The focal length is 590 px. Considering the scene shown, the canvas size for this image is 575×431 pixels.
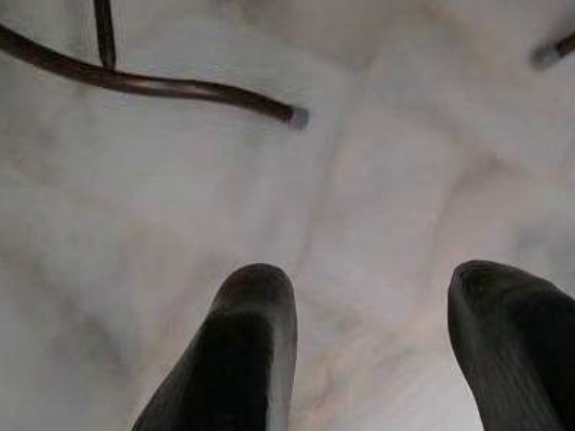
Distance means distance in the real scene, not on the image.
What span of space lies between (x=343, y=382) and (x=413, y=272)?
152 millimetres

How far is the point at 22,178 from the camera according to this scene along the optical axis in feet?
2.47

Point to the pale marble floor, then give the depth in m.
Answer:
[427,162], 0.731 m

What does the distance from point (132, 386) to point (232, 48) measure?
461mm

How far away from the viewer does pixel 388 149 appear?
2.428 feet

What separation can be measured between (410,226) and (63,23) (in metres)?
0.56

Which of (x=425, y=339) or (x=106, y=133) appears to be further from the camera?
(x=106, y=133)

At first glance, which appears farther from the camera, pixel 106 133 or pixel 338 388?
pixel 106 133

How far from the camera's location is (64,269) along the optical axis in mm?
705

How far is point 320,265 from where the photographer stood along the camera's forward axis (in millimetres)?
693

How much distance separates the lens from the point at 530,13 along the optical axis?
2.696ft

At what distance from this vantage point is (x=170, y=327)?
26.84 inches

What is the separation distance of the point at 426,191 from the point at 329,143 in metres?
0.14

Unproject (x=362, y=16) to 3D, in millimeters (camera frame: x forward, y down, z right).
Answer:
(830, -278, 106)

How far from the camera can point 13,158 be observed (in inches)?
30.19

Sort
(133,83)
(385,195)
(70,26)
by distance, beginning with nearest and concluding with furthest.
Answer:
(133,83) → (385,195) → (70,26)

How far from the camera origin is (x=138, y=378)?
2.190 ft

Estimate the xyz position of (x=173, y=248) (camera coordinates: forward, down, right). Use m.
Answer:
(0.707, 0.040, -0.137)
